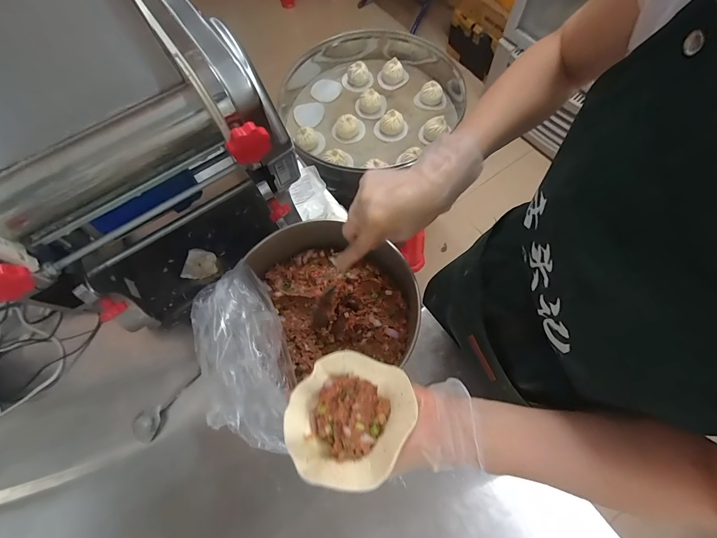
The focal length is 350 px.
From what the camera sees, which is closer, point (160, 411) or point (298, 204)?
point (160, 411)

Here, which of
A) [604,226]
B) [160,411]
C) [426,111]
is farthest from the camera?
[426,111]

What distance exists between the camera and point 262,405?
15.54 inches

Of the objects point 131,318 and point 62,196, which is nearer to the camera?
point 62,196

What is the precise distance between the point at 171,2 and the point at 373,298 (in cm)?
43.1

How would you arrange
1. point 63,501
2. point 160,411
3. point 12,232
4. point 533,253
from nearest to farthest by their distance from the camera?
point 533,253 → point 12,232 → point 160,411 → point 63,501

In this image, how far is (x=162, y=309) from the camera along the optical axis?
0.644 m

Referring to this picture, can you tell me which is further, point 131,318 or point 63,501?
point 63,501

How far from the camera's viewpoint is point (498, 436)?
29.6 cm

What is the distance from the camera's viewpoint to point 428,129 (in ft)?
3.131

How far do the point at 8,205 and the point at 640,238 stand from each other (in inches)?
21.67

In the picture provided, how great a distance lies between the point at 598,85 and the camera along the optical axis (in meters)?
0.268

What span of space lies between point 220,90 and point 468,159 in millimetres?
266

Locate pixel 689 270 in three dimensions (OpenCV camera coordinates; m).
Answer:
(0.191, 0.001, 0.201)

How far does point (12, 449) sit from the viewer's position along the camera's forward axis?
2.130 feet

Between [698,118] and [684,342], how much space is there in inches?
4.91

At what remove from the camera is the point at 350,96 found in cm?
104.3

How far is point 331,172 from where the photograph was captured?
0.825 metres

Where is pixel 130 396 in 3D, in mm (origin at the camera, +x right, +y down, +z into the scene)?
(-531, 296, 809)

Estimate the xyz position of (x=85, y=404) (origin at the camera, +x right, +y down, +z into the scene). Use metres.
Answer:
(-0.579, 0.287, 0.739)

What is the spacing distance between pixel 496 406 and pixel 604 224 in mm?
180

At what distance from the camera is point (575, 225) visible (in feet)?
0.863

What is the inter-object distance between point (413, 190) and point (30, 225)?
0.401m
